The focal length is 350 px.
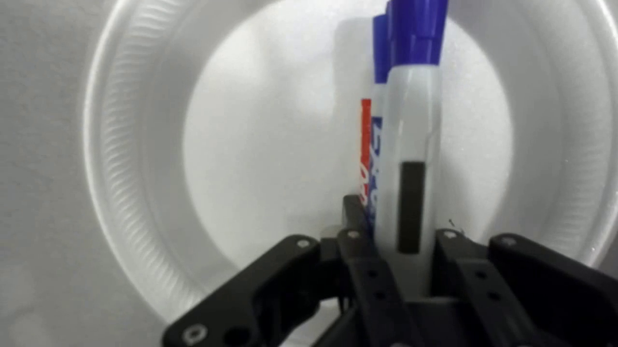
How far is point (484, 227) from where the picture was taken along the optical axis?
168mm

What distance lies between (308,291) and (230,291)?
33 mm

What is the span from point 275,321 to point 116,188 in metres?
0.108

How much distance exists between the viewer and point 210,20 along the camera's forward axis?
0.148 m

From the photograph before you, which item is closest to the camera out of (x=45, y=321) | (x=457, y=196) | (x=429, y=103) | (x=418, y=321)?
(x=418, y=321)

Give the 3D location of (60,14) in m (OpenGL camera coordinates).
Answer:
(-0.117, 0.075, -0.166)

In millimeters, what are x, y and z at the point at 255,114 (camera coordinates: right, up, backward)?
(-26, 28, -165)

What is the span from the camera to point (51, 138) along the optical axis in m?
0.181

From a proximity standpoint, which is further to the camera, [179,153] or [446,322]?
[179,153]

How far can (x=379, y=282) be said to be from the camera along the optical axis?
3.73 inches

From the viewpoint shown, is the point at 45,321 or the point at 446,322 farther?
the point at 45,321

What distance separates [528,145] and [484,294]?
0.320ft

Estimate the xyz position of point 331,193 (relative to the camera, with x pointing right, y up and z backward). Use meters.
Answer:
(0.010, -0.009, -0.171)

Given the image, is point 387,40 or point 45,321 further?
point 45,321

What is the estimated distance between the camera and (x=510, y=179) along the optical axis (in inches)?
6.40

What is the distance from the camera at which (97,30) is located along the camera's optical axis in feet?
0.545

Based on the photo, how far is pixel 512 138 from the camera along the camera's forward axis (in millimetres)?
159

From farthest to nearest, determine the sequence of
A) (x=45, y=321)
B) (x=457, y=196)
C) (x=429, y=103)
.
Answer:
(x=45, y=321)
(x=457, y=196)
(x=429, y=103)

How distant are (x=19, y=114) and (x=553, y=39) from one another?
25.1cm

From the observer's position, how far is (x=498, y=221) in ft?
0.549

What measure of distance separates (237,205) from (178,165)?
3.4 cm

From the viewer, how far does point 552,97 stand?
0.153 meters
